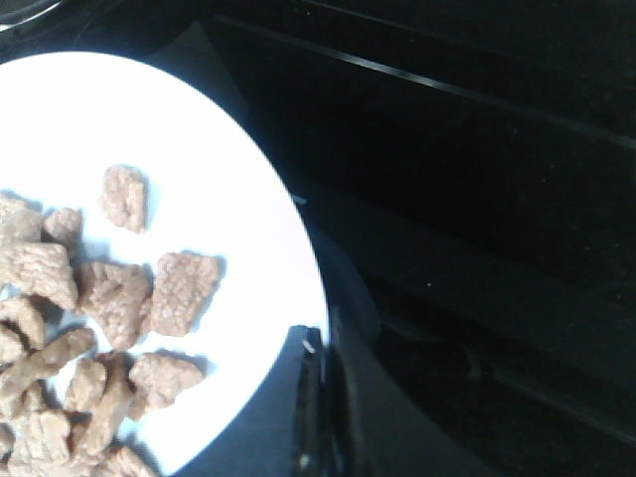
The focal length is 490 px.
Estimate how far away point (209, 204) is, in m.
0.150
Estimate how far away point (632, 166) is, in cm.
18.1
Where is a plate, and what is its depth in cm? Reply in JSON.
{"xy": [80, 113], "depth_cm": 15.6}
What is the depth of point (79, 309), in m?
0.167
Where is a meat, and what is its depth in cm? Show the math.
Position in the image: (186, 278)
Edges: (177, 336), (191, 254)
Size in pixels = √((191 - 177)² + (336 - 254)²) = 83 px
Actual size ≈ 2.5 cm
Depth = focal length · actual size / size in pixels = 490 · 2.5 / 83 = 14.8 cm
